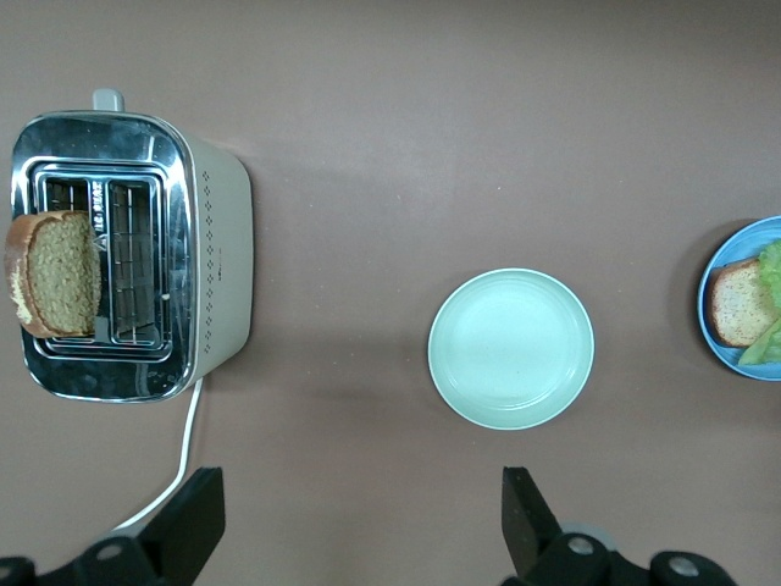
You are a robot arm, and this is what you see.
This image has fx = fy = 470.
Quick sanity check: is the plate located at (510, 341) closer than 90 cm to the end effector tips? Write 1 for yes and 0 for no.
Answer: 1
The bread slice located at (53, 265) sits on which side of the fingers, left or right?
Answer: Left
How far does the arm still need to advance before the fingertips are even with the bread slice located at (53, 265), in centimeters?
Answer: 21.6 cm
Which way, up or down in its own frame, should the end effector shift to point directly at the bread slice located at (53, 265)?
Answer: Up
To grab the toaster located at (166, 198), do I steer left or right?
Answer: Left
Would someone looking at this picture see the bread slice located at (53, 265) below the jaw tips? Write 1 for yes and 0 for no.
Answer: 0
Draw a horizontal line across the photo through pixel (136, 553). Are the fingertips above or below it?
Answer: Above
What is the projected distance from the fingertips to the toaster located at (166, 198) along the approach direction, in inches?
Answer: 9.3 in
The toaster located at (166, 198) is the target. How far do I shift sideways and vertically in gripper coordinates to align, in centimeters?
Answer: Left by 17.9 cm, then up by 12.5 cm
